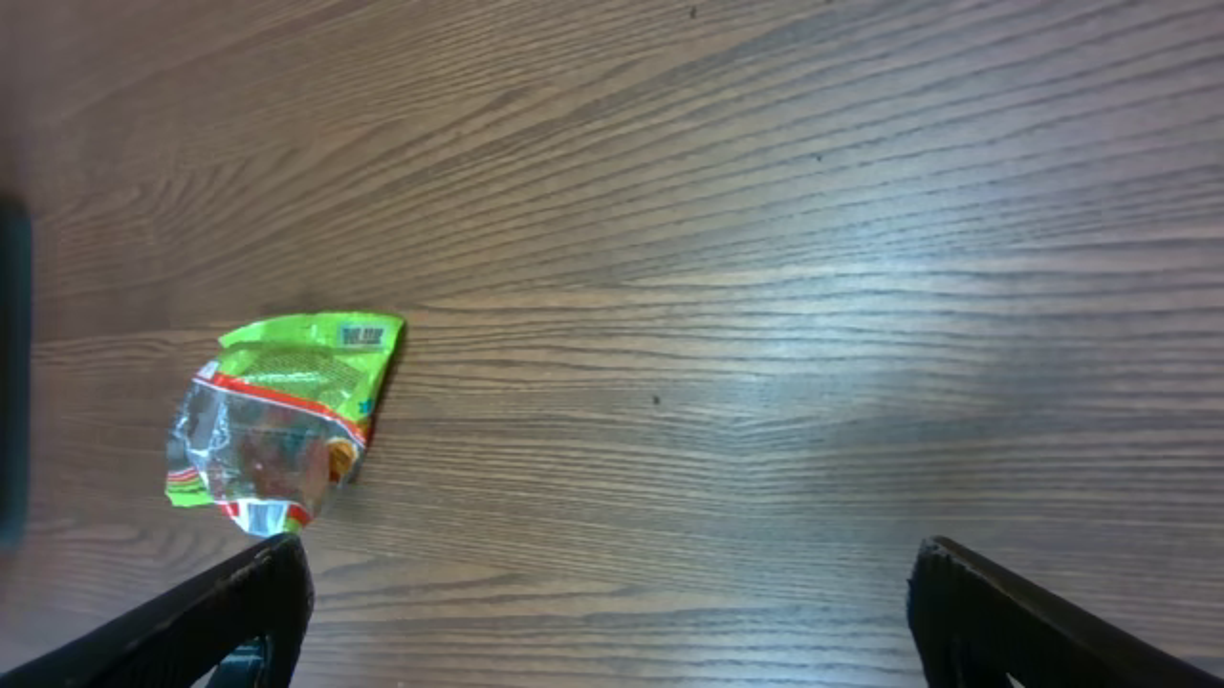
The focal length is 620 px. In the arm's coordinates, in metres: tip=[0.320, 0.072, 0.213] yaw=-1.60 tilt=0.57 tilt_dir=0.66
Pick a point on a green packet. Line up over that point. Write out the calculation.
Green packet: pixel (270, 432)
Going straight down, the gripper lands at: (784, 415)
Gap right in the picture ≈ -0.294 m
Gap up in the picture ≈ -0.020 m
Picture right, in the arm's axes = (cos(yaw), sin(yaw)) = (cos(-1.60), sin(-1.60)) = (-0.029, -1.000)
Picture up, in the arm's axes = (-sin(yaw), cos(yaw)) = (1.000, -0.029)
Move = gap right * picture right + gap up * picture up = -0.294 * (-0.029, -1.000) + (-0.020) * (1.000, -0.029) = (-0.011, 0.295) m
Goal = tip + move = (0.320, 0.072) + (-0.011, 0.295) = (0.309, 0.367) m
Length of the move = sqrt((-0.011)^2 + 0.295^2) = 0.295 m
Lined up before the move (within 0.02 m)? 0.295 >= 0.02, so no
